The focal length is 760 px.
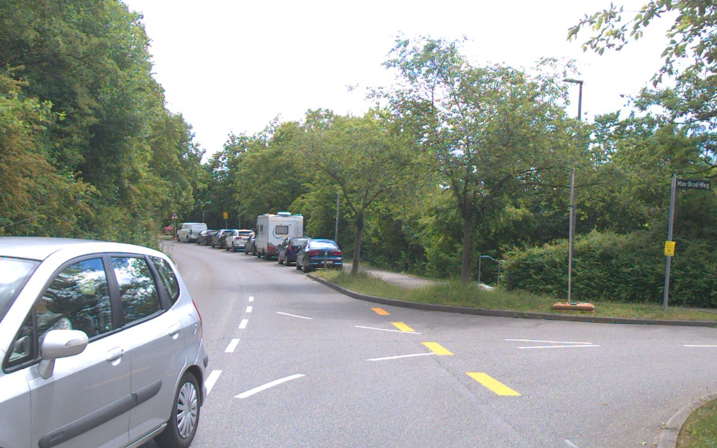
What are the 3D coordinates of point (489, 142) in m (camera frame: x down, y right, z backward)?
(-1.71, 2.88, -16.68)

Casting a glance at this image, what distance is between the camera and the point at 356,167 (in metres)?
24.2

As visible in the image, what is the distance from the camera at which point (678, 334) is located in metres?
13.9

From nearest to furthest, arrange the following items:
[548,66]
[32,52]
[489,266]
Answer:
[32,52]
[548,66]
[489,266]

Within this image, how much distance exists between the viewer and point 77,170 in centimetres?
2156

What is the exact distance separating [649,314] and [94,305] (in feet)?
43.9

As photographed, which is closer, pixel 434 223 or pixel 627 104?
pixel 627 104

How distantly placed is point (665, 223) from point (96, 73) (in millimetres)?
15325

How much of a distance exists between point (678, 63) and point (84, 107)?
53.4 feet

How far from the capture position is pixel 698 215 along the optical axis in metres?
20.9

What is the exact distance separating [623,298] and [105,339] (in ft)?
59.5

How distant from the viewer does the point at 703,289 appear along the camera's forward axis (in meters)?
19.0

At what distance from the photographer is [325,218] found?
56.4 metres

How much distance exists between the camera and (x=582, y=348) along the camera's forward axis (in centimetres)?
1179

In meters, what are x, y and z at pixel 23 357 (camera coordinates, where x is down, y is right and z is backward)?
(0.62, -1.65, -3.70)

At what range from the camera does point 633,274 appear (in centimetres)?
2031

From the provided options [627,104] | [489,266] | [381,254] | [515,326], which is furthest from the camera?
[381,254]

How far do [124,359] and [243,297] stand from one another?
1592 centimetres

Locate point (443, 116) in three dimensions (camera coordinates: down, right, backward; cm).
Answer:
(-267, 223, -1982)

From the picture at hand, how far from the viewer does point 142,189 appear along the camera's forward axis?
27.2 m

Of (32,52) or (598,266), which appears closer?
(32,52)

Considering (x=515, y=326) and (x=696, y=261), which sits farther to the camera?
(x=696, y=261)

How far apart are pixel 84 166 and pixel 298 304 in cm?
736
